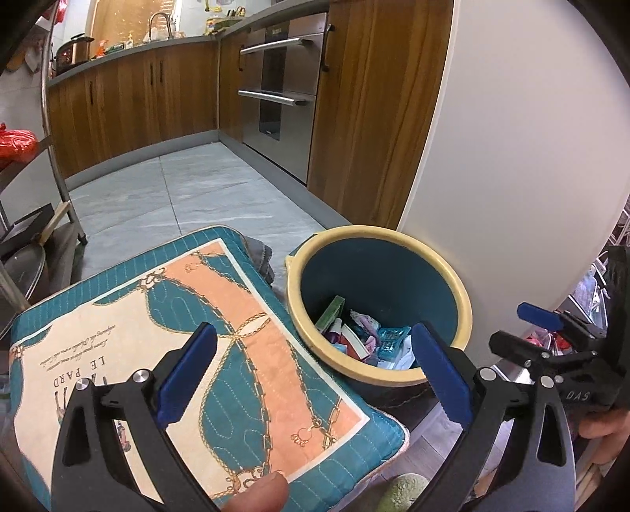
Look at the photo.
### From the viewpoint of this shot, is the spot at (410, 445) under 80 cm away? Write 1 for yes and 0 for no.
1

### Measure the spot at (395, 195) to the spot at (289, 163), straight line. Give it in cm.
~46.4 cm

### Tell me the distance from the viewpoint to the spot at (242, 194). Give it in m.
~0.944 m

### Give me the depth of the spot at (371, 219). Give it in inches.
~24.2 in

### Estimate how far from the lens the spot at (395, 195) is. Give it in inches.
~20.6 in

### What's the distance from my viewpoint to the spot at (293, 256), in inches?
~12.9 in

